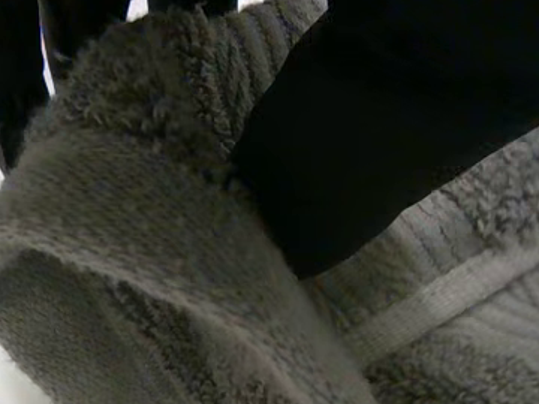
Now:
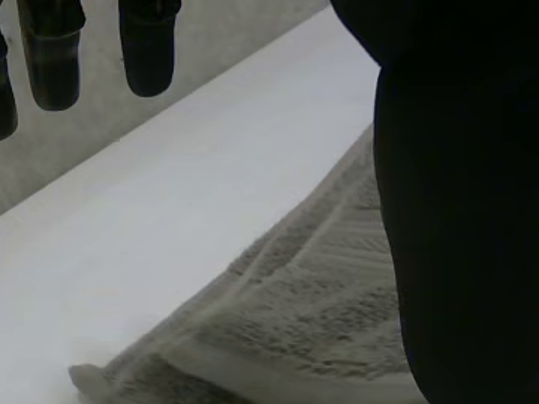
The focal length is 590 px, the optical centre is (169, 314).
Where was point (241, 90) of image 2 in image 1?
out of view
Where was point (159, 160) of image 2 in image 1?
out of view
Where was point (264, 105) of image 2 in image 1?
out of view
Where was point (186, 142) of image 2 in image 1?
out of view
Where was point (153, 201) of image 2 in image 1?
out of view
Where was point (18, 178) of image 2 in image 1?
out of view
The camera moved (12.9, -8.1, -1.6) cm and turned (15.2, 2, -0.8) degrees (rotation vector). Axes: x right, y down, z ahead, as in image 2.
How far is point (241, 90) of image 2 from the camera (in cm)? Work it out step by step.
Same point in image 1: out of view, so can't triangulate
Estimated depth ≈ 65.0 cm
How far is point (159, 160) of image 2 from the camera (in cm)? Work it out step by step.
Same point in image 1: out of view, so can't triangulate
Estimated depth ≈ 55.7 cm
